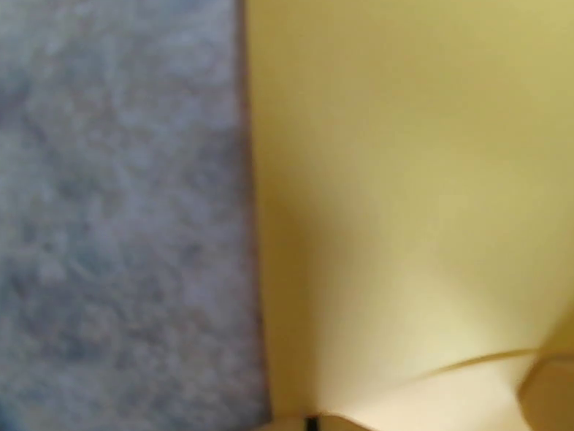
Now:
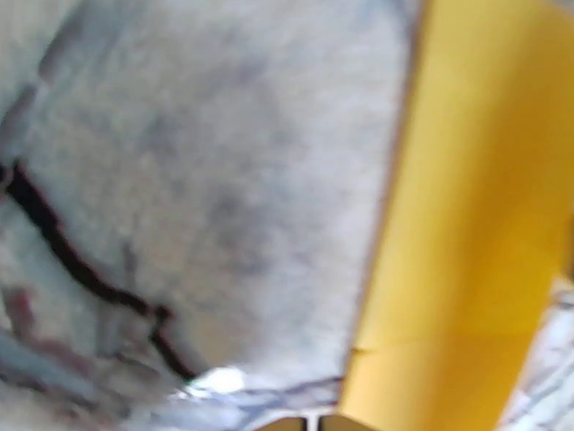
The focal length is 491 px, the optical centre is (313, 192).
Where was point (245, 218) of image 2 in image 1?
[45, 297]
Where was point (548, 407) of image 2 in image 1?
hidden
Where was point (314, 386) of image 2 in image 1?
out of view
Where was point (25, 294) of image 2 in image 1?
out of view
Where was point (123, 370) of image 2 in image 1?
out of view
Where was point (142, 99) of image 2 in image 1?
out of view
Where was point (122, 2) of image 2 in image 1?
out of view
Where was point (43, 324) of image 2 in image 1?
out of view
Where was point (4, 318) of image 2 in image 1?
out of view
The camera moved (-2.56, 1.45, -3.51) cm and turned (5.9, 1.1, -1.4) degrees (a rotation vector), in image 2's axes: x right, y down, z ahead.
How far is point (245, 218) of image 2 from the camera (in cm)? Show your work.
Match in image 1: (45, 297)
Lens distortion: too large to triangulate
Depth ≈ 9.1 cm
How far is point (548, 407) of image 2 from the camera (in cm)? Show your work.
Match in image 1: hidden, so can't triangulate
Depth ≈ 22.1 cm
